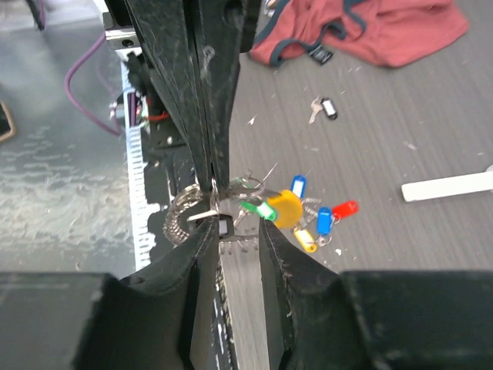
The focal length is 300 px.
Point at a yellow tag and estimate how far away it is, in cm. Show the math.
Position in the image: (305, 239)
Edge pixels: (298, 229), (313, 251)
Size in pixels = √((313 - 298)² + (251 - 229)²) = 27 px
Physical size ≈ 4.3 cm
Distance = focal length × physical size / size in pixels = 300 × 4.3 / 27 = 47.8 cm
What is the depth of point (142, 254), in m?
0.493
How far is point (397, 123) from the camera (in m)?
0.559
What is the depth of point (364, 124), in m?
0.560
